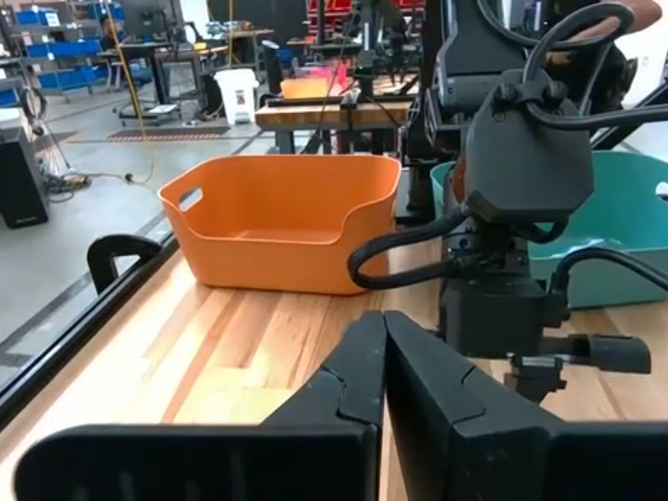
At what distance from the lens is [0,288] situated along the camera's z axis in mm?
2429

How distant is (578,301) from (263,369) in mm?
328

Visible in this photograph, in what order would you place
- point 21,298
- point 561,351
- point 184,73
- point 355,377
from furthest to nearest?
point 184,73, point 21,298, point 561,351, point 355,377

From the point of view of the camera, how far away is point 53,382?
0.428 meters

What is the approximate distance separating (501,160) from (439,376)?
0.182 metres

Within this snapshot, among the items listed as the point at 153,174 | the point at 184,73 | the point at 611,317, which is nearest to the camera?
the point at 611,317

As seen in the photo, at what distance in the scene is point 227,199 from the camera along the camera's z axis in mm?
659

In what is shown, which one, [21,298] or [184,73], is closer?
[21,298]

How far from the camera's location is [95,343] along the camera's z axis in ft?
1.567

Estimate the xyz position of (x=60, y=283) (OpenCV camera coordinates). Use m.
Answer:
(-1.464, 0.176, 2.430)

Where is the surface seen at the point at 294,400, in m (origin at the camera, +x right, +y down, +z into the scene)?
(-0.006, 0.021, 0.064)

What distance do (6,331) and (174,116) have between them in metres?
4.089

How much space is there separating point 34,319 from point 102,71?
4.163 metres

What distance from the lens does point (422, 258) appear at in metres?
0.604

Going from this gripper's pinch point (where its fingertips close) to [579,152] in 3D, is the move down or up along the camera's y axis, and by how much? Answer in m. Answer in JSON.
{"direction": "up", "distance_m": 0.069}

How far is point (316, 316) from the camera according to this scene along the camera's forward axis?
0.498 metres

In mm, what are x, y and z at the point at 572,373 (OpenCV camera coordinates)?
(213, 110, 393)

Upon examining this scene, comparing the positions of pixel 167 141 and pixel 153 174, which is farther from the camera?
pixel 167 141

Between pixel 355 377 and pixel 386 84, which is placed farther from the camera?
pixel 386 84

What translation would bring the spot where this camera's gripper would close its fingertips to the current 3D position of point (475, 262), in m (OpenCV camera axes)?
(0.076, -0.013, 0.172)

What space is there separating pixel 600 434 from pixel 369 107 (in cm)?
174.1

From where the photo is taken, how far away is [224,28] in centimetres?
502.7

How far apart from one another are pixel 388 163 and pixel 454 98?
0.889 ft

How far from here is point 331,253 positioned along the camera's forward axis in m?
0.488

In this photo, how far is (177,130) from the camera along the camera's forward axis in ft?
17.363

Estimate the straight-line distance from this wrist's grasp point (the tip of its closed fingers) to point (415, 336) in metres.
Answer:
0.021

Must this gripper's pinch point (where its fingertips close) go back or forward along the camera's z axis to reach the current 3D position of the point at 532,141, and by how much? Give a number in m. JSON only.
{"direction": "forward", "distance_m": 0.118}
